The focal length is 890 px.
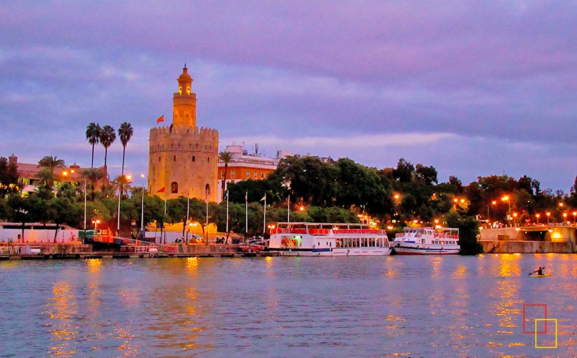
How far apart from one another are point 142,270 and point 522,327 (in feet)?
109

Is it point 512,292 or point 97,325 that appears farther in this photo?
point 512,292

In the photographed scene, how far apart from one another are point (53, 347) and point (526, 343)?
1663 cm

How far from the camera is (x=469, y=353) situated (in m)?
30.0

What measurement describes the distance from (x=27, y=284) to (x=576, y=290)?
3207cm

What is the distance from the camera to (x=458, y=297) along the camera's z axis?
158 ft

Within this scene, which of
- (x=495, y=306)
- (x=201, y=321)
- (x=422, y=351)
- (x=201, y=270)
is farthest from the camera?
(x=201, y=270)

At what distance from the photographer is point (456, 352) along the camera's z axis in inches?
1191

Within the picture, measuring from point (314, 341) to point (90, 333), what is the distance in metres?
8.39

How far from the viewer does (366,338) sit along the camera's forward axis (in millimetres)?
32906

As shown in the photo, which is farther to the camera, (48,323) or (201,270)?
(201,270)

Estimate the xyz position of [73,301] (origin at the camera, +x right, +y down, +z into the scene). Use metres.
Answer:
(-10.28, 5.90, 42.75)

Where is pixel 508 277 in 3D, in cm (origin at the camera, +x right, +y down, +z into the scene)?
(1590, 712, 6450)

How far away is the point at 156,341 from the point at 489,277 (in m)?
37.7

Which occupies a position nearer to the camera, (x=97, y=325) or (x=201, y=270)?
(x=97, y=325)

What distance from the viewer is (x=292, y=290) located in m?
50.5

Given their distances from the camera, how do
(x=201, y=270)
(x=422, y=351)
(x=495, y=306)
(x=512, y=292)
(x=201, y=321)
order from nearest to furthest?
(x=422, y=351)
(x=201, y=321)
(x=495, y=306)
(x=512, y=292)
(x=201, y=270)

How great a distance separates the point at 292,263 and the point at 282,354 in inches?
1854

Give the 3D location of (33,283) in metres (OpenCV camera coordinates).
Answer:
(-14.69, 6.02, 51.38)

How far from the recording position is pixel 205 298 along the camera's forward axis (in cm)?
4519

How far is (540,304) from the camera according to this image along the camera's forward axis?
147 ft

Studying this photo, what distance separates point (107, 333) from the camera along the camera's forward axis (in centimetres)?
3338

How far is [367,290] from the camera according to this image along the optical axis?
168ft
